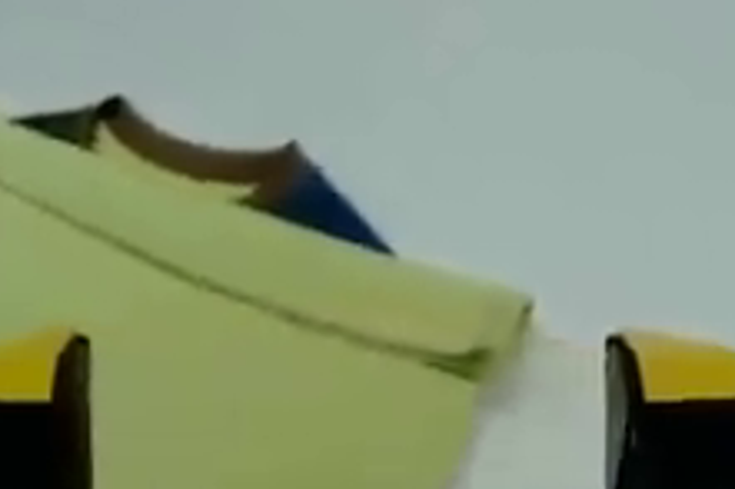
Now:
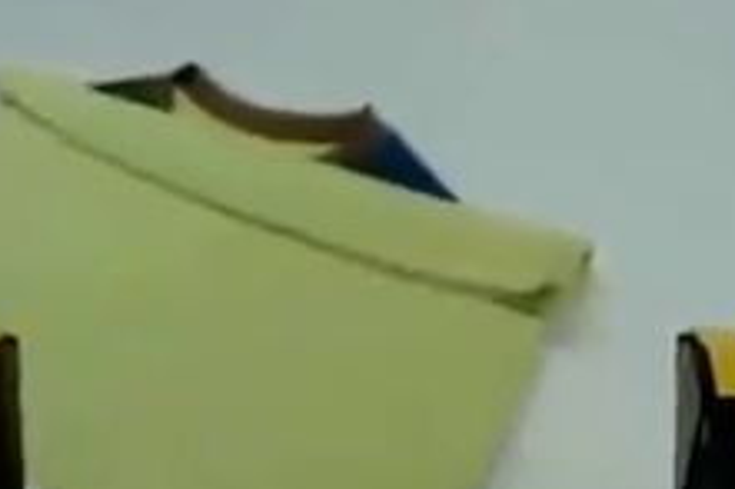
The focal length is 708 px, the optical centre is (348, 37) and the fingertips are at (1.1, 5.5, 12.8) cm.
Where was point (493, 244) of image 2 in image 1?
[422, 300]
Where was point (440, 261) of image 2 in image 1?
[364, 317]
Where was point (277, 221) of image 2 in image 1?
[195, 269]
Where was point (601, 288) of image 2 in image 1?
[544, 341]
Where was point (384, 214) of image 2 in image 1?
[305, 263]
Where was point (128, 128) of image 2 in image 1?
[51, 166]
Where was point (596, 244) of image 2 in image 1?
[535, 295]
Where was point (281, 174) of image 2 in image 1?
[201, 218]
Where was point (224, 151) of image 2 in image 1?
[146, 192]
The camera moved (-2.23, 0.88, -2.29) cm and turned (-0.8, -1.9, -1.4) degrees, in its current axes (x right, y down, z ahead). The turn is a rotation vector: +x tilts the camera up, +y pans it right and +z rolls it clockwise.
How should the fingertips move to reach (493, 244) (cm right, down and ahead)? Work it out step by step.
Same point in image 1: (422, 300)
Lens distortion: small
Corrected for the turn = (422, 300) rotated by (0.8, 1.9, 1.4) degrees = (439, 292)
Parallax in x = 439 - 493 = -54 px
Pixels from centre = 439 - 348 = 91 px
Depth = (focal length · move right - pixels from centre · move ahead) / parallax = (708 · (-2.23) - 91 · (-2.29)) / (-54) = (-1578.84 - (-208.39)) / (-54) = -1370.45 / (-54) = 25.4 cm
Right of the camera ≈ 5.4 cm
Down from the camera ≈ 7.8 cm
Offset = (right, down, depth) - fingertips = (5.4, 7.8, 25.4) - (1.1, 5.5, 12.8) = (4.3, 2.3, 12.6) cm
Between the fingers? no
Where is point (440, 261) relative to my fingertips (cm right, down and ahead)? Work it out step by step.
Same point in image 1: (364, 317)
Lens distortion: large, but it mostly cancels out here
Corrected for the turn = (364, 317) rotated by (0.8, 1.9, 1.4) degrees = (381, 307)
Parallax in x = 381 - 440 = -59 px
Pixels from centre = 381 - 348 = 33 px
Depth = (focal length · move right - pixels from centre · move ahead) / parallax = (708 · (-2.23) - 33 · (-2.29)) / (-59) = (-1578.84 - (-75.57)) / (-59) = -1503.27 / (-59) = 25.5 cm
Right of the camera ≈ 3.4 cm
Down from the camera ≈ 8.4 cm
Offset = (right, down, depth) - fingertips = (3.4, 8.4, 25.5) - (1.1, 5.5, 12.8) = (2.3, 2.9, 12.7) cm
Between the fingers? no
